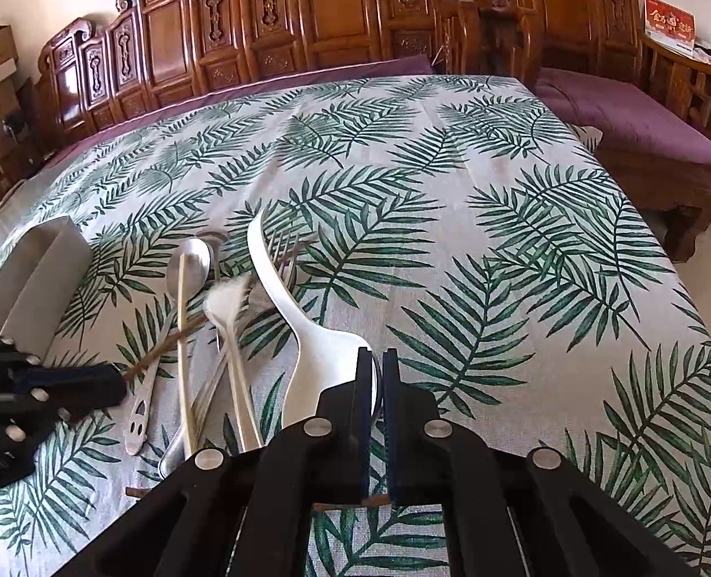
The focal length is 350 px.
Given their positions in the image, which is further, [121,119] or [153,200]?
[121,119]

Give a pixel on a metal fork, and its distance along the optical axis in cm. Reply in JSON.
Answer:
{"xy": [283, 249], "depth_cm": 25.4}

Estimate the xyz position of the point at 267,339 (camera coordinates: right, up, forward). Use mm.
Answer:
(-53, -31, 204)

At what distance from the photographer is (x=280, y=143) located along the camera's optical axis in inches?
14.74

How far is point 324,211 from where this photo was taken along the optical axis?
0.28m

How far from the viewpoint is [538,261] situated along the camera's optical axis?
8.37 inches

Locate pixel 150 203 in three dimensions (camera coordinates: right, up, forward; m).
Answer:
(-0.239, 0.095, 0.343)

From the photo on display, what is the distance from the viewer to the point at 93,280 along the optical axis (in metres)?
0.27

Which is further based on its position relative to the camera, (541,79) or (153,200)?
(541,79)

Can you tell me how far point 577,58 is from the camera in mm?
836

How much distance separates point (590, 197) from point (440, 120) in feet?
0.66

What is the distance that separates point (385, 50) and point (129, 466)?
1235 mm

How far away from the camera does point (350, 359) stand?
6.02 inches

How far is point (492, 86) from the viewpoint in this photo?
44.8 centimetres

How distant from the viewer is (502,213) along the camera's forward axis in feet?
0.81

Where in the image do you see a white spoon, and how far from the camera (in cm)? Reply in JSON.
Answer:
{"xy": [316, 344], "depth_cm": 15.9}

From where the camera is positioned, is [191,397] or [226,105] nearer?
[191,397]

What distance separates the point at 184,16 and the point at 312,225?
1.35 m
